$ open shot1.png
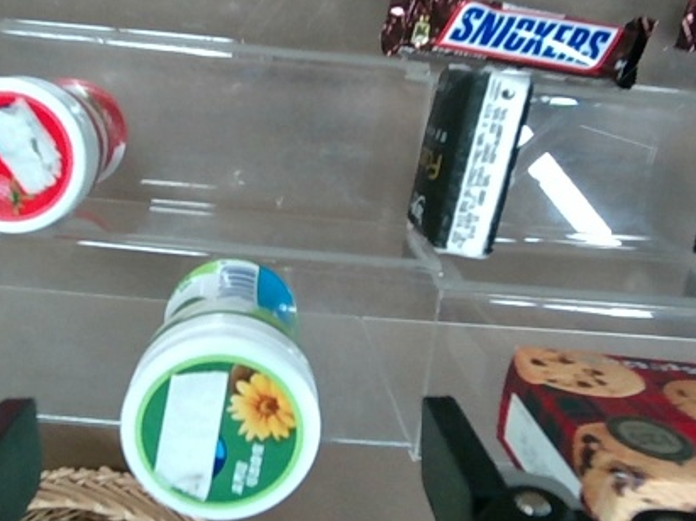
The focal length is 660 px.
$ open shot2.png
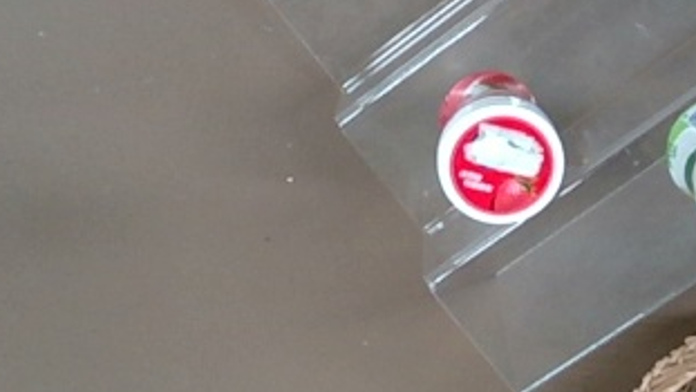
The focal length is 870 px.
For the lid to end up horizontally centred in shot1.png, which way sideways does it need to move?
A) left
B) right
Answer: B)
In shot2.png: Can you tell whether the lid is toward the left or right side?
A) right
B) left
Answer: A)
